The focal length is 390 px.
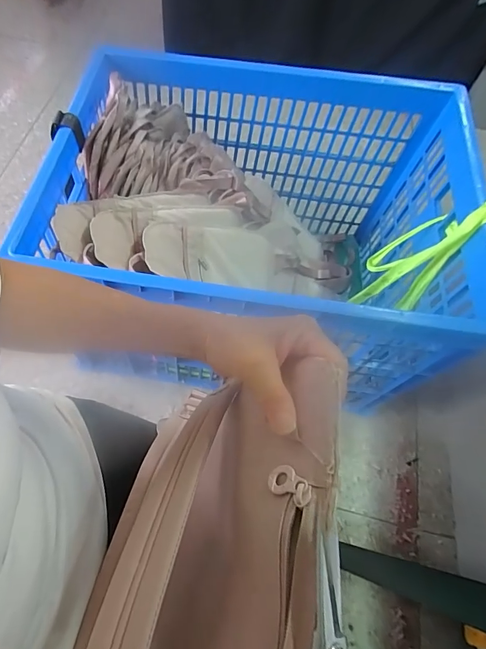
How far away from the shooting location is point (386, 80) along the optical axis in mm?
971

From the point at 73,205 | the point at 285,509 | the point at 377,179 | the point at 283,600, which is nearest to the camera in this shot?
the point at 283,600

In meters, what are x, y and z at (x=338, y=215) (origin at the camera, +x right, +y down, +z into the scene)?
(0.281, -0.343, 1.297)

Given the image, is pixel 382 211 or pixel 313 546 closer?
pixel 313 546

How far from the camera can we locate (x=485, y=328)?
26.20 inches

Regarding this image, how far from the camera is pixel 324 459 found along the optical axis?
0.760 ft

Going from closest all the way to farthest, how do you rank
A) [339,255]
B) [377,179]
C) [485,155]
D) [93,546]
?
[93,546] < [377,179] < [339,255] < [485,155]

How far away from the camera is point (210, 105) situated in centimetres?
103.4

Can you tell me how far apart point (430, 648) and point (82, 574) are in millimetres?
862

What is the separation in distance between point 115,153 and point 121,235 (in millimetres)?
208

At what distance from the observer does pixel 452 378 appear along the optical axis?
105.5 cm

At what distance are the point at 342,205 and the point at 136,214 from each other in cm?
70.4

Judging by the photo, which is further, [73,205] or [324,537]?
[73,205]

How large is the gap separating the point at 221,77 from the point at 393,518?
1146mm

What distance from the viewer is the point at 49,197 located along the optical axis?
0.718 m

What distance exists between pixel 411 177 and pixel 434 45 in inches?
36.88

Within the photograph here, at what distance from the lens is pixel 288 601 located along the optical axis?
201 millimetres

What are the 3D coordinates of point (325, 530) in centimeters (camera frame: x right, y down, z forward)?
(4.0, 10.9, 21.1)

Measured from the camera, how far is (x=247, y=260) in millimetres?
958

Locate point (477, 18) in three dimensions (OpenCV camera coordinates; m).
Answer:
(0.808, -1.096, 1.577)

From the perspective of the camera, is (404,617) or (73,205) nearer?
(73,205)

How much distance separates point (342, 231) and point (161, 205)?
70.7 cm

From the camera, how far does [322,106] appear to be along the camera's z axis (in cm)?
105.5
